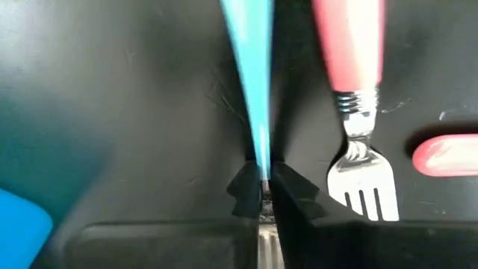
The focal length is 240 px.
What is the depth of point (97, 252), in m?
0.036
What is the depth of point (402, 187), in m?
0.109
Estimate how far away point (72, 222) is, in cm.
14.5
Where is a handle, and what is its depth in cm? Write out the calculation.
Pixel: (349, 19)
Opposite edges: (322, 45), (382, 45)
Size in pixels = 382 - 322 = 60 px
Physical size: about 1.7 cm
Depth = focal length * physical size / size in pixels = 240 * 1.7 / 60 = 6.8 cm
